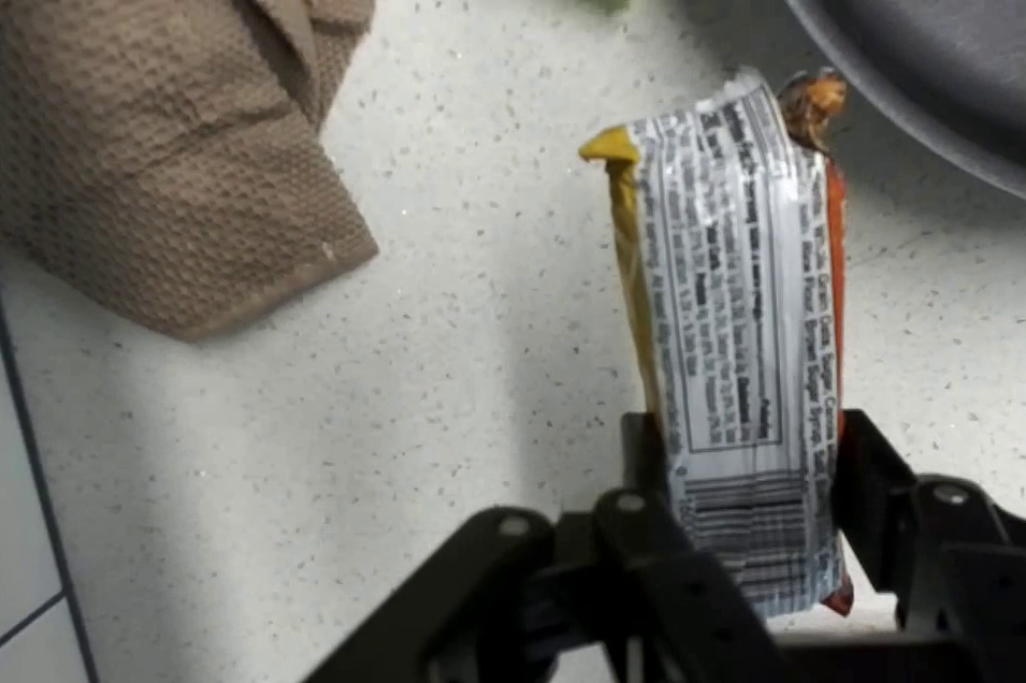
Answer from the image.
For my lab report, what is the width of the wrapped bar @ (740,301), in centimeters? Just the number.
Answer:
3.9
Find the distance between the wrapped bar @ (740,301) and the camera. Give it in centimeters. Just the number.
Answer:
14.5
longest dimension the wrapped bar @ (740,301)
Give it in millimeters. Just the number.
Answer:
103
